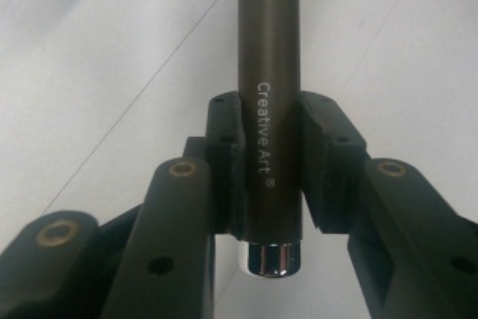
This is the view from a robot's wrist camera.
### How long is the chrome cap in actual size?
19 millimetres

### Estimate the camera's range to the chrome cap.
97 millimetres

